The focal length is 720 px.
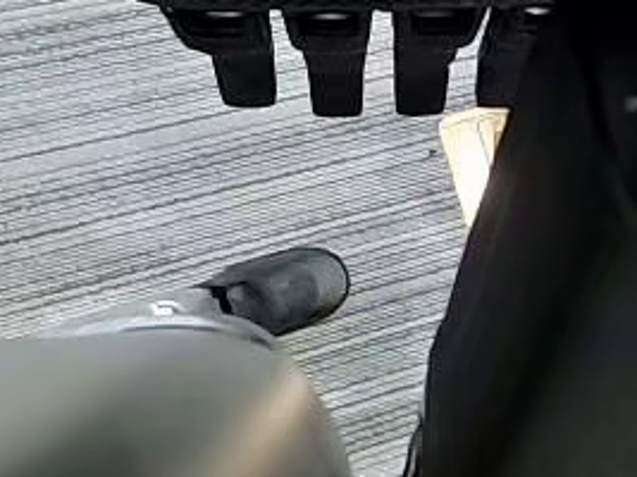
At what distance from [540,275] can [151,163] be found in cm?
58.2

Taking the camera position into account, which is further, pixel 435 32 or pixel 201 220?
pixel 201 220

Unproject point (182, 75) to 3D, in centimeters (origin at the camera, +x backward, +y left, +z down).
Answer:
(-61.4, 11.3, -13.8)

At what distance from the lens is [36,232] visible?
1.981 ft

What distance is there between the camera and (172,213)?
61.0 centimetres

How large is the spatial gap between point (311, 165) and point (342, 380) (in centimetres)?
18.3

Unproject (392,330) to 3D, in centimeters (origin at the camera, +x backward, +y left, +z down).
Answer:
(-61.8, -6.4, 7.8)

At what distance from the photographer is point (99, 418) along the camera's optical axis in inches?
3.09

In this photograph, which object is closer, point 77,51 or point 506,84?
point 506,84

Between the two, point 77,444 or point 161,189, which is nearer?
point 77,444

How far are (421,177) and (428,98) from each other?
464 millimetres

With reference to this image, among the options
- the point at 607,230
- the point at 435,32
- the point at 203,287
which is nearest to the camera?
the point at 607,230

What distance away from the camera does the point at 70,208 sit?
23.84 inches

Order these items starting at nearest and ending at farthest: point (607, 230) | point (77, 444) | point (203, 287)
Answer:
point (607, 230), point (77, 444), point (203, 287)

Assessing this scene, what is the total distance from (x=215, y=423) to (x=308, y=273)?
501 mm

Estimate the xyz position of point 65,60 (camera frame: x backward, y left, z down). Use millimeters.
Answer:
(-608, 206, -147)

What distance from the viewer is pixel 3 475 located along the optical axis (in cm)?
7.7

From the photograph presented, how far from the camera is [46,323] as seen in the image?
60.2 cm

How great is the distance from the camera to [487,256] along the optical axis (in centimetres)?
6.0

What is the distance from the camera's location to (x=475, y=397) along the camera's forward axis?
62 millimetres

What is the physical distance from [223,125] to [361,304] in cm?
19.1

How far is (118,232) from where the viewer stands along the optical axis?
1.992 ft

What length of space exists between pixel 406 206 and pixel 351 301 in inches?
3.72
